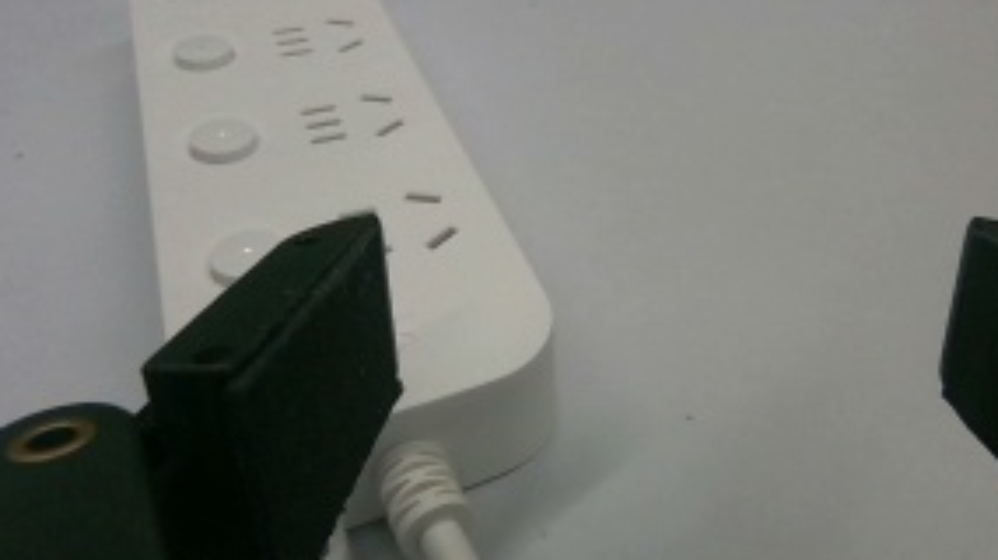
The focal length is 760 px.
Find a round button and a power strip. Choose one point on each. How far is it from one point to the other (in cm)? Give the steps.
Round button: at (222, 141), depth ≈ 17.1 cm
Power strip: at (299, 131), depth ≈ 17.9 cm
Difference in the image plane ≈ 1.5 cm
Depth difference = 17.9 − 17.1 = 0.8 cm
Distance = √(difference in the image plane² + depth difference²) = √(1.5² + 0.8²) = 1.7 cm
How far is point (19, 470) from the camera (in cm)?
6.5
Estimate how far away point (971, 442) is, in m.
0.17
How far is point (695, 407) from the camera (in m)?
0.17
